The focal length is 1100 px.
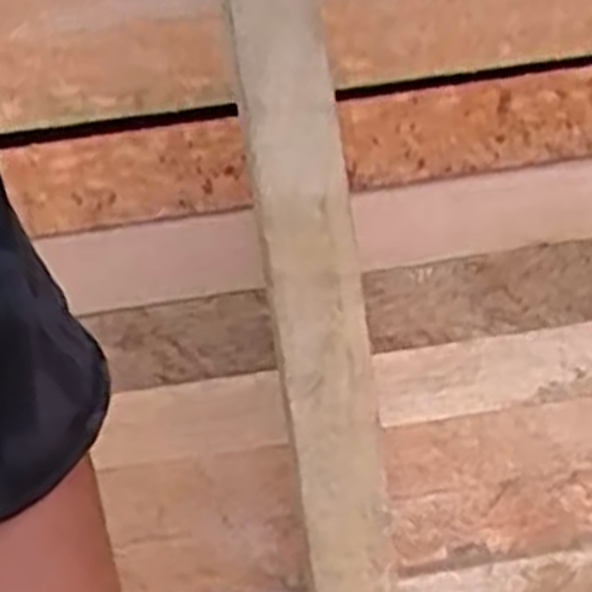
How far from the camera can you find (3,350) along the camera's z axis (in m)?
0.353

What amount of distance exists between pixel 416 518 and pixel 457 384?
9.8 cm

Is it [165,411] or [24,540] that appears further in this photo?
[165,411]

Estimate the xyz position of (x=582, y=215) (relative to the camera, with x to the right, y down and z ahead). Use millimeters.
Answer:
(188, -53, 711)

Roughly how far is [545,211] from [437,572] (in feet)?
0.836

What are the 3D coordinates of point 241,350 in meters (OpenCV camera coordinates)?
(-0.036, 0.036, 0.722)

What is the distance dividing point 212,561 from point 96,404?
38.2cm

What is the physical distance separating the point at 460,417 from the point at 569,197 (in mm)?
164

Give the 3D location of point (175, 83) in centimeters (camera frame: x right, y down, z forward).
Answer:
(-7.7, -13.6, 70.2)

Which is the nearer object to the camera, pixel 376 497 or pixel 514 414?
pixel 376 497

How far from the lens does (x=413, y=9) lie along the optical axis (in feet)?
2.365

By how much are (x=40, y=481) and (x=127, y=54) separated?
38.2 centimetres

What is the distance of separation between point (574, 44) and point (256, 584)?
0.422 m

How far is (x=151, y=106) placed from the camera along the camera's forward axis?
2.326ft

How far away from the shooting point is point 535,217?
71.4 centimetres

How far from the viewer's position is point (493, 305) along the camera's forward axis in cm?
73.0

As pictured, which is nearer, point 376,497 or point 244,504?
point 376,497

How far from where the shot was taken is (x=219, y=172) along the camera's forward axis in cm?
70.0

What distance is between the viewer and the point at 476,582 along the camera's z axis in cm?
74.6

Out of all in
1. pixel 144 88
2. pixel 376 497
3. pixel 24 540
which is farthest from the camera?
pixel 144 88

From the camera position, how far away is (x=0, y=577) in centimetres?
37.8

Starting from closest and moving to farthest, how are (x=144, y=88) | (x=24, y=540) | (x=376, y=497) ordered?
(x=24, y=540) < (x=376, y=497) < (x=144, y=88)

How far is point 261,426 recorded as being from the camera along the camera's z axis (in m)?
0.736
